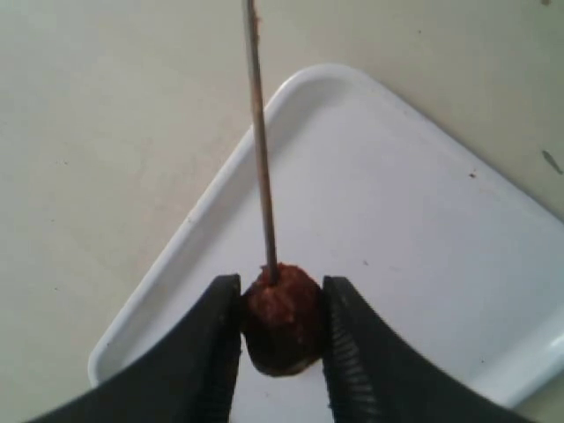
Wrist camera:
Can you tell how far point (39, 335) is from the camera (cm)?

~29.5 cm

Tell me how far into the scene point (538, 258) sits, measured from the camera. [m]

~0.211 m

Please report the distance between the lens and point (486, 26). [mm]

~190 mm

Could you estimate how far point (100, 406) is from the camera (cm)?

~6.1 cm

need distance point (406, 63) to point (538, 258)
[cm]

~11.3 cm

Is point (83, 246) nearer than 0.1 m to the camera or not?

no

